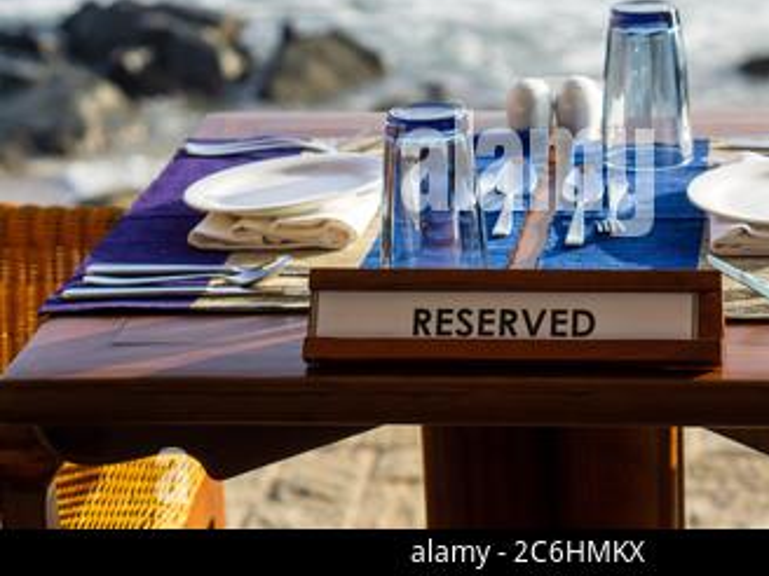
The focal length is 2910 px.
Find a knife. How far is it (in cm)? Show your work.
Position in the image: (169, 291)
Opposite edges: (59, 293), (303, 291)
Size in pixels = √((303 - 59)² + (293 - 291)²) = 244 px
Physical size ≈ 18.5 cm
Depth = focal length × physical size / size in pixels = 2910 × 18.5 / 244 = 220.6 cm
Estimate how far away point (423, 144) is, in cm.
215.2
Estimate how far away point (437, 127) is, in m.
2.150
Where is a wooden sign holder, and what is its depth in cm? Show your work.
Position in the image: (507, 345)
Opposite edges: (315, 317), (723, 321)
Size in pixels = √((723 - 315)² + (321 - 317)²) = 408 px
Physical size ≈ 28.4 cm
Depth = focal length × physical size / size in pixels = 2910 × 28.4 / 408 = 202.6 cm
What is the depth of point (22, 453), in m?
2.142
